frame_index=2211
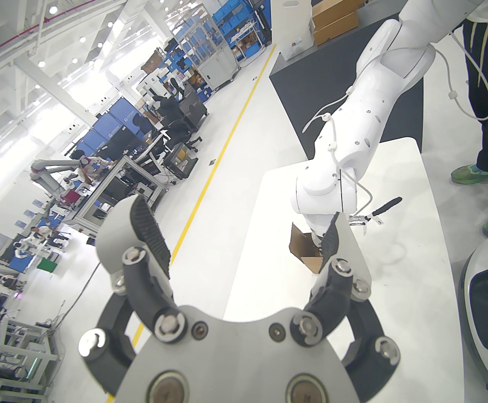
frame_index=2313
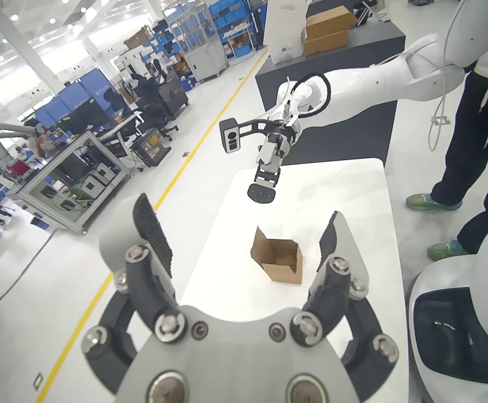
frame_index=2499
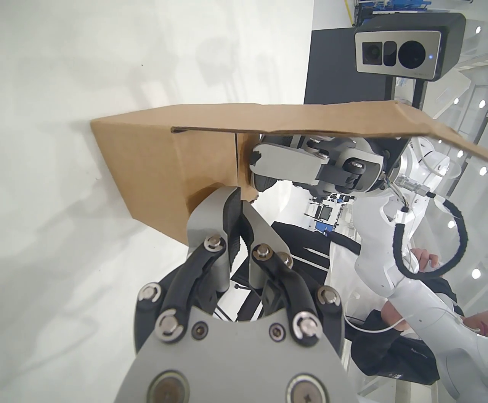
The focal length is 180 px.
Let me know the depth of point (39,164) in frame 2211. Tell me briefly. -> Around 2.31 meters.
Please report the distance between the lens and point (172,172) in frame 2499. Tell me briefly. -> Close to 0.10 meters.
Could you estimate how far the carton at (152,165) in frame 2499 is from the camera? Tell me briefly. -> 0.10 meters, roughly.
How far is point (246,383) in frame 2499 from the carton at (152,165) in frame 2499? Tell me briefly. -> Around 0.10 meters.
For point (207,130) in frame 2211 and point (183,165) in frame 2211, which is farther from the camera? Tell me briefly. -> Point (207,130) in frame 2211, by depth.
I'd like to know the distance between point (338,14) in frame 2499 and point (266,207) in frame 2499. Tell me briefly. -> approx 4.84 meters
